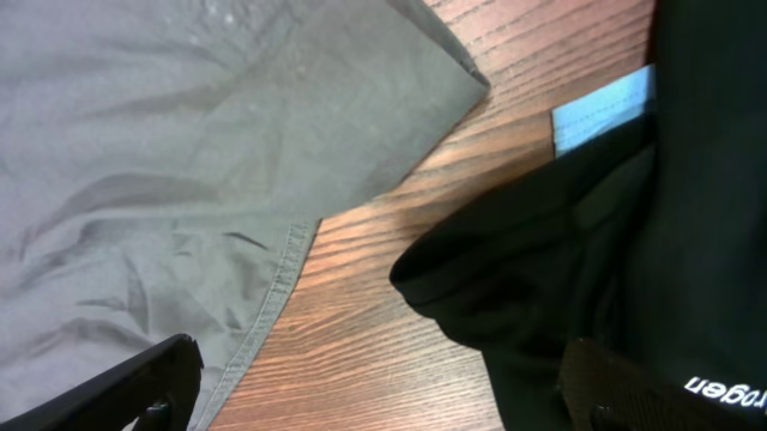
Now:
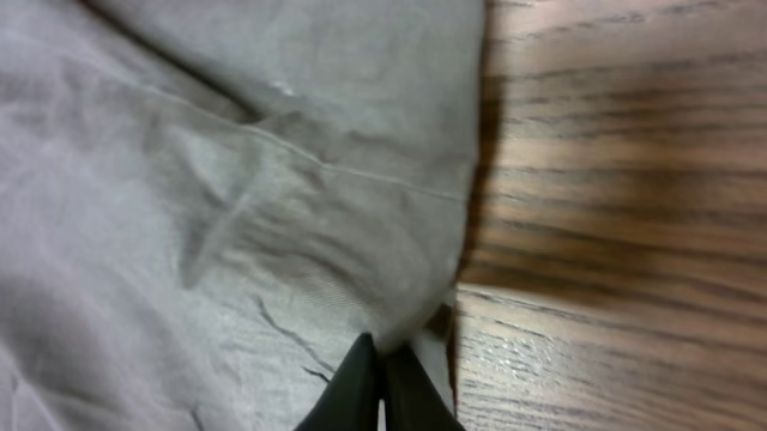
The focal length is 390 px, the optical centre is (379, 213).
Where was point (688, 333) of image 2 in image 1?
[344, 262]
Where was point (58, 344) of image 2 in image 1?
out of view
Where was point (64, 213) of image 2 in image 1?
[47, 346]
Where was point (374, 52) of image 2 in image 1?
[188, 198]
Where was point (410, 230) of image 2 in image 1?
[234, 267]
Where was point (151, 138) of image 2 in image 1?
[95, 275]
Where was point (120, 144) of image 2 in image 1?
[77, 286]
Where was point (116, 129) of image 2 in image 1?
[72, 279]
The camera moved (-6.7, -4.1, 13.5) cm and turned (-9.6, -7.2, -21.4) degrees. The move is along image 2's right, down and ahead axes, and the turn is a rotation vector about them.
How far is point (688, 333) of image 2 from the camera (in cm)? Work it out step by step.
Same point in image 1: (344, 262)
Lens distortion: small
With the camera's turn undone = (344, 262) rotated by (9.6, 7.2, 21.4) degrees = (389, 191)
Shift in x = 389 - 688 = -299 px
Pixels from centre = 389 - 379 = 10 px
Depth = (focal length · move right - pixels from centre · move ahead) / shift = (390 · (-6.7) - 10 · 13.5) / (-299) = (-2613 - 135) / (-299) = -2748 / (-299) = 9.2 cm
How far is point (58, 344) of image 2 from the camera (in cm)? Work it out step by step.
Same point in image 1: out of view, so can't triangulate
Depth ≈ 22.5 cm
